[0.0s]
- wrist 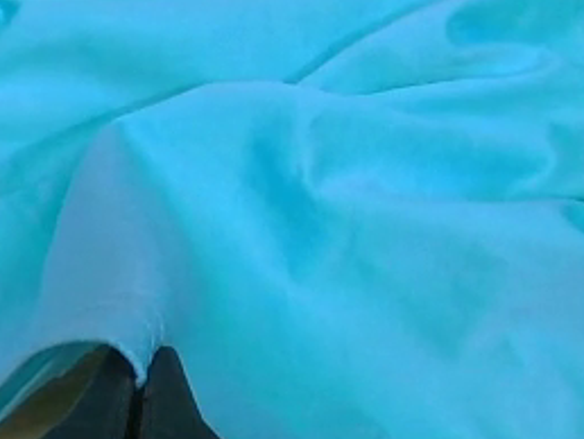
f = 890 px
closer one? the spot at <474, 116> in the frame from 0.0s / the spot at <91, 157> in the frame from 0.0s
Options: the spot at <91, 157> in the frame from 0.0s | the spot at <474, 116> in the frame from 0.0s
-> the spot at <91, 157> in the frame from 0.0s
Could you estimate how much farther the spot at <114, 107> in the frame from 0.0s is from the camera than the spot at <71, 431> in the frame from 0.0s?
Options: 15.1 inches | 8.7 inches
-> 8.7 inches
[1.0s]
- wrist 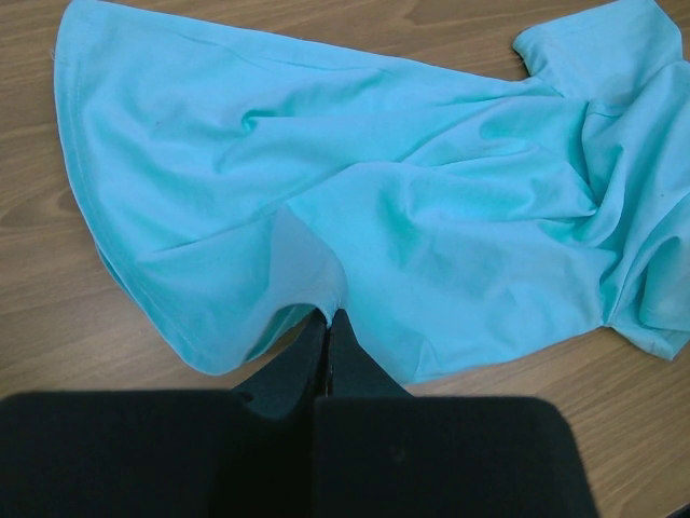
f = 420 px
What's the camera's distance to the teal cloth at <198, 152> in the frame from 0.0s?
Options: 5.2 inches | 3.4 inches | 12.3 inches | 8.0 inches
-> 12.3 inches
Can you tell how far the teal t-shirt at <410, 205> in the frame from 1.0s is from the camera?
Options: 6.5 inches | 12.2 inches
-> 12.2 inches
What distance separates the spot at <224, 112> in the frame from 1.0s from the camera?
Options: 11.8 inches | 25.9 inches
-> 11.8 inches
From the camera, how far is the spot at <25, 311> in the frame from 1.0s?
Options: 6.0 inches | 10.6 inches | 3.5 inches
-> 10.6 inches
